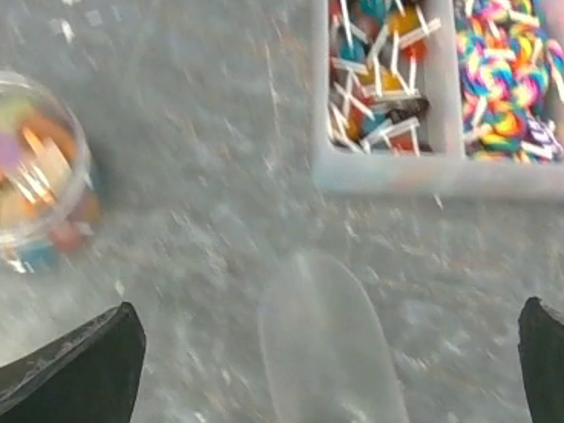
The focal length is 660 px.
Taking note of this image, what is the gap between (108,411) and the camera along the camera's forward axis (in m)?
0.13

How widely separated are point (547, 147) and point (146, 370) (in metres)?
0.25

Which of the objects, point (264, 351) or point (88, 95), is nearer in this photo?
point (264, 351)

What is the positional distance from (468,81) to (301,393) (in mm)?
196

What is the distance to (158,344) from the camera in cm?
34.6

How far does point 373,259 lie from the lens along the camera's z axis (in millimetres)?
372

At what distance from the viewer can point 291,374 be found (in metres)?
0.35

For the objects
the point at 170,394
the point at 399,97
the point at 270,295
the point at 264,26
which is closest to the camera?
the point at 170,394

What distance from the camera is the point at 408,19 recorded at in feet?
1.32

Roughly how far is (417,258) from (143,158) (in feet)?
0.54

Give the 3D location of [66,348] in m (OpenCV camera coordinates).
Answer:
(-0.037, 0.024, 0.116)

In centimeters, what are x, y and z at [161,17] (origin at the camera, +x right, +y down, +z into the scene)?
(-7.1, -11.6, 41.1)

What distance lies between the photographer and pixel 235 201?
377mm

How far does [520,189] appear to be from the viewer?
37.2 centimetres

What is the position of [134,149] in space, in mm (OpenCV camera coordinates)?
(-82, -34, 381)

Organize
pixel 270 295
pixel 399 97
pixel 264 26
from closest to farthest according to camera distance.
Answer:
1. pixel 270 295
2. pixel 399 97
3. pixel 264 26

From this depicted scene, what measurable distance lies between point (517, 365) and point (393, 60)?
0.627ft

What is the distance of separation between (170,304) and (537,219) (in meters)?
0.22

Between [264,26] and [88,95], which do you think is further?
[264,26]

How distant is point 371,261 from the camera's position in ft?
1.22

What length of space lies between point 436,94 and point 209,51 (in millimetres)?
138

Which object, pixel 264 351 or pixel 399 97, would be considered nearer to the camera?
pixel 264 351

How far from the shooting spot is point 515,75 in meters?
0.38
